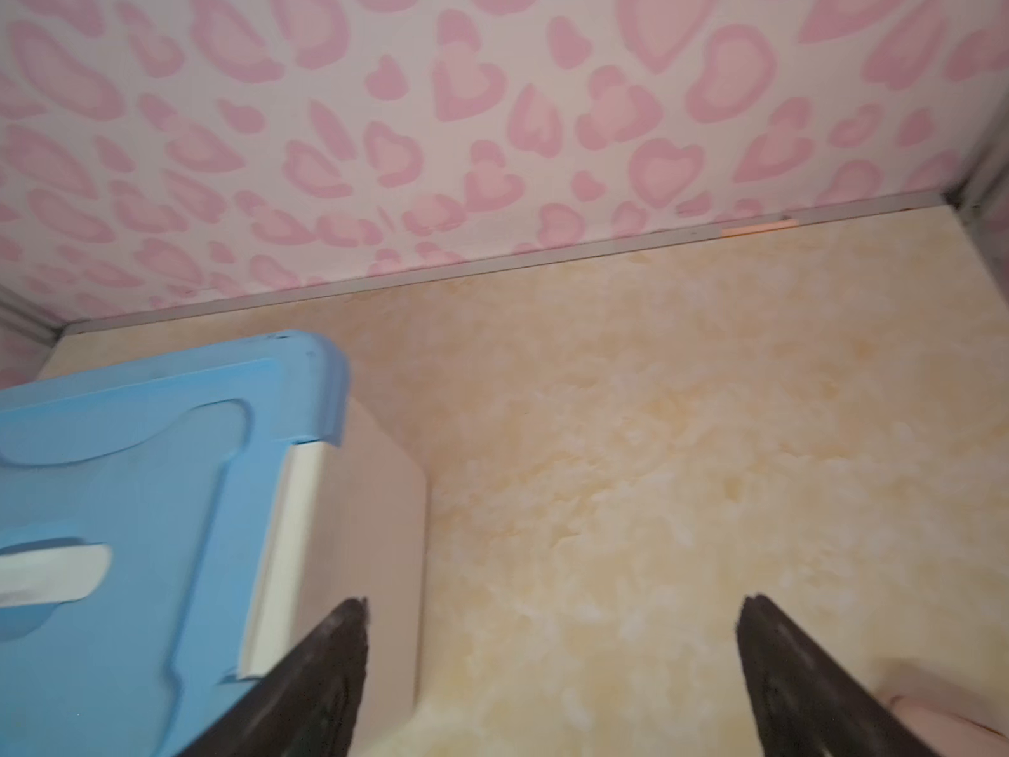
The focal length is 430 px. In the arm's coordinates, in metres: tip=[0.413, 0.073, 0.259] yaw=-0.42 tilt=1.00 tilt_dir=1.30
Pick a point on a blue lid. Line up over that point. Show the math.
Blue lid: pixel (133, 457)
Where the gripper would land: (623, 631)
Error right in the image ≈ -0.256 m
Error up in the image ≈ 0.082 m
Image right, in the arm's axes = (cos(yaw), sin(yaw)) = (cos(-0.42), sin(-0.42)) = (0.913, -0.408)
Image up, in the arm's axes = (-sin(yaw), cos(yaw)) = (0.408, 0.913)
Move = error right × image right + error up × image up = -0.256 × (0.913, -0.408) + 0.082 × (0.408, 0.913) = (-0.200, 0.179) m
Goal = tip + move = (0.413, 0.073) + (-0.200, 0.179) = (0.213, 0.252) m
Length of the move = √((-0.200)² + 0.179²) = 0.268 m
Lined up before the move (within 0.02 m)? 0.268 ≥ 0.02, so no
